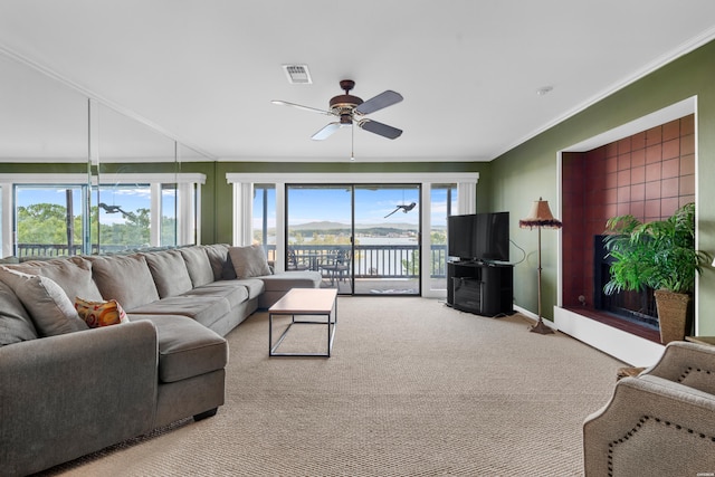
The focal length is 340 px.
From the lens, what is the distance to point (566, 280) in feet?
12.6

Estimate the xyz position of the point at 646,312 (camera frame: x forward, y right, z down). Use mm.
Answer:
(3186, 2733, 698)

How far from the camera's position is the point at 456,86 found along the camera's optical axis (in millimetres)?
2877

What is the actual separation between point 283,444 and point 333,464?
0.31 m

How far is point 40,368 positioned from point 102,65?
2225mm

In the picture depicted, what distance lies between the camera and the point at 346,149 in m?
5.00

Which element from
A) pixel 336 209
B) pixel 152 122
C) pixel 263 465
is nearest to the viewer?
pixel 263 465

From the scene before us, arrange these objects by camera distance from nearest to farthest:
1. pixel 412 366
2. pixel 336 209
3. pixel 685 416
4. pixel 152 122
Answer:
pixel 685 416
pixel 412 366
pixel 152 122
pixel 336 209

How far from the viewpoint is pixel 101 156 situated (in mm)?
3188

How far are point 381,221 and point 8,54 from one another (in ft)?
15.5

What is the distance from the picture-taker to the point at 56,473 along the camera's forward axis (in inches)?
59.7

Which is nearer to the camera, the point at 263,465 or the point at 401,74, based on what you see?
the point at 263,465

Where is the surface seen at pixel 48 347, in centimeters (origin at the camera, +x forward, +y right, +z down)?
(146, -134, 48)

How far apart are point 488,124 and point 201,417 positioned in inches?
155

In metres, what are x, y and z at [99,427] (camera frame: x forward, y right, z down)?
(1.59, -1.21, 0.89)

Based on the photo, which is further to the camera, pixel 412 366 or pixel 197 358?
pixel 412 366

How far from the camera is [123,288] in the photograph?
8.97 feet

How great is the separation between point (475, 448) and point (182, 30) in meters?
2.91

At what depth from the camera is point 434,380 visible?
8.17 feet

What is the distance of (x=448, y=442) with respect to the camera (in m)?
1.75

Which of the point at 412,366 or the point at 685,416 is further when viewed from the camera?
the point at 412,366

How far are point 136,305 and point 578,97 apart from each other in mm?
4375

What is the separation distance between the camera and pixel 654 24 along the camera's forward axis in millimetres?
2012
